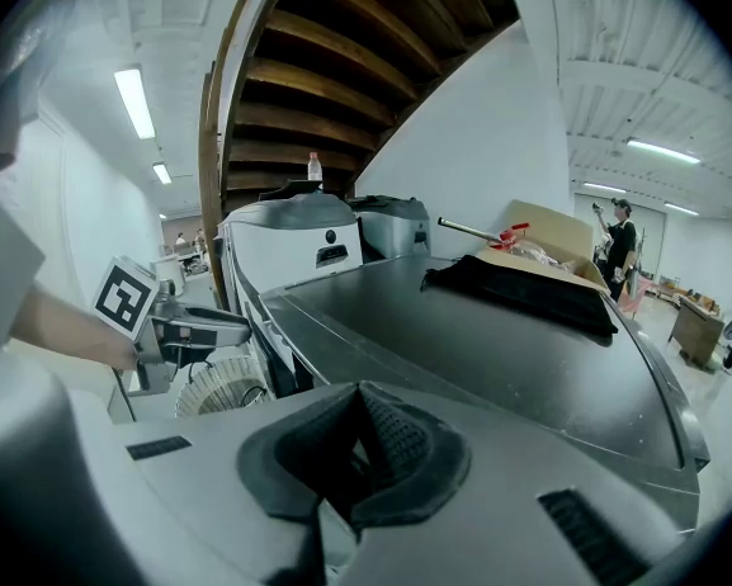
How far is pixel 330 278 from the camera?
1.395 feet

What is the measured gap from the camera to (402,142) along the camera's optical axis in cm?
129.4

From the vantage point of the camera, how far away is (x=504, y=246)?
656mm

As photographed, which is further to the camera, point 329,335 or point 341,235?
point 341,235

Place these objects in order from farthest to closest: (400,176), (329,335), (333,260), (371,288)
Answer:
(400,176) > (333,260) > (371,288) > (329,335)

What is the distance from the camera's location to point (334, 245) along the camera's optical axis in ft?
2.32

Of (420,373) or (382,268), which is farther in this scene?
(382,268)

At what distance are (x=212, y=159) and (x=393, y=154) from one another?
141.8 centimetres

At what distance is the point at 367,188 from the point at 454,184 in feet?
2.69

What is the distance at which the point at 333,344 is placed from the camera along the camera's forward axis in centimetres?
19.8

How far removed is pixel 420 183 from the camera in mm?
1353

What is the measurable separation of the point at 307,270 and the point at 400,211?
701 mm

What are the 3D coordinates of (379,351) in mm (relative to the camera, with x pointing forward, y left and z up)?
(185, -14, -58)

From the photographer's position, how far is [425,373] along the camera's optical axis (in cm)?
15.5

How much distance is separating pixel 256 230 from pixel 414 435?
2.200 feet

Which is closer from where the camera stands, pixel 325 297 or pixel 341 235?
pixel 325 297

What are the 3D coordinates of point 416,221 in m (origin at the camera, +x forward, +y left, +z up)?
(1.118, -0.313, 0.441)

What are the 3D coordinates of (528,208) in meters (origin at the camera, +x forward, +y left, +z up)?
(0.923, -1.010, 0.517)

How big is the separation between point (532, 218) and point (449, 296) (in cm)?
114.1

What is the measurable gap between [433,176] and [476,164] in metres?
0.33

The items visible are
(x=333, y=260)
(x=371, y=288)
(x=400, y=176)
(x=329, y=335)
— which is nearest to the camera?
(x=329, y=335)

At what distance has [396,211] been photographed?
105.0 centimetres

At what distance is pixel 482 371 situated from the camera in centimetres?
15.1
